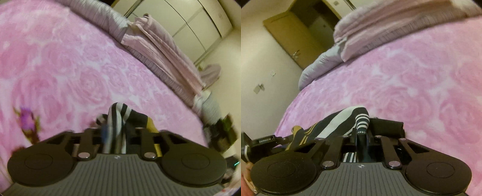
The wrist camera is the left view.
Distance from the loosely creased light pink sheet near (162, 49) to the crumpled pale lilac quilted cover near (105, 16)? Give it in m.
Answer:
0.387 meters
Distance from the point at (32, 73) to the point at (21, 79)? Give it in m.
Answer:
0.026 meters
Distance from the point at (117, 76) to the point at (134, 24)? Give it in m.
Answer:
0.379 meters
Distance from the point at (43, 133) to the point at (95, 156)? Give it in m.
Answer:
0.106 meters
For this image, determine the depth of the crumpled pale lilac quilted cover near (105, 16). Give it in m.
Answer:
0.515 meters
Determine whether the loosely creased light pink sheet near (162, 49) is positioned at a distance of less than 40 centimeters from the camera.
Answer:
no
